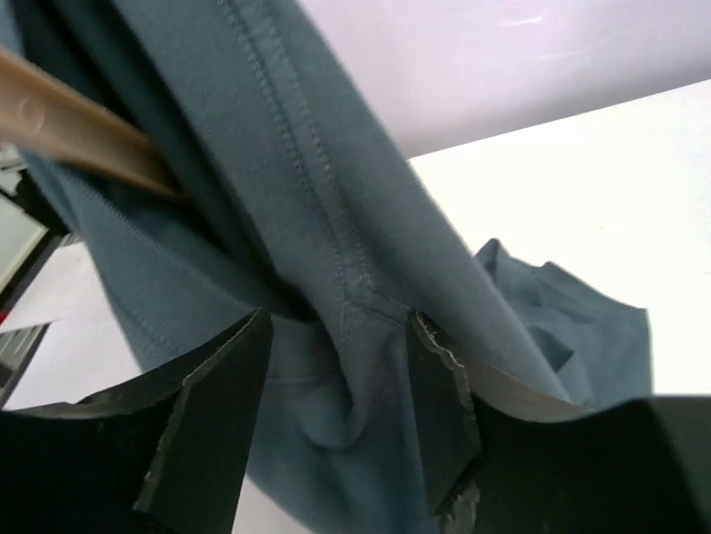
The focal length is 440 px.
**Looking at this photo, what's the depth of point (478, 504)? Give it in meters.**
0.072 m

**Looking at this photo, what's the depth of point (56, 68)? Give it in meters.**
0.126 m

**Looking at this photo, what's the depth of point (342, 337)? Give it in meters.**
0.155 m

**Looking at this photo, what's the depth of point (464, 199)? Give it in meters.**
0.585 m

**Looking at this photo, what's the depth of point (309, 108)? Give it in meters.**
0.117 m

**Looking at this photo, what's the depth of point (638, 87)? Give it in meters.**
0.662 m

